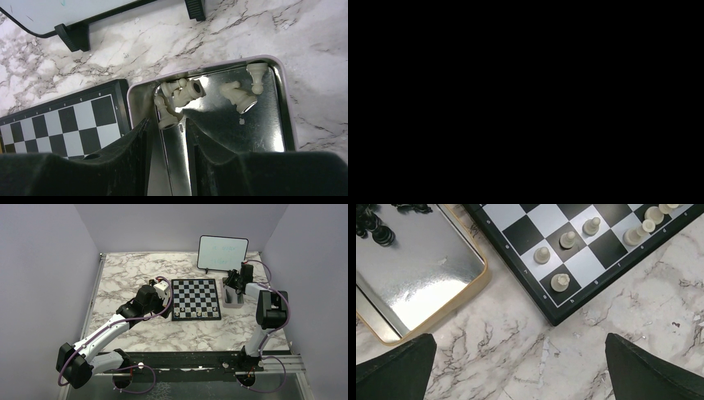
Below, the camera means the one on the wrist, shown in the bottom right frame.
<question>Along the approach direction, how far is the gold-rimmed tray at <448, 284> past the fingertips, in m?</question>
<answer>0.125 m.</answer>
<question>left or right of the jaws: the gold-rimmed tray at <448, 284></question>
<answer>Confirmed: left.</answer>
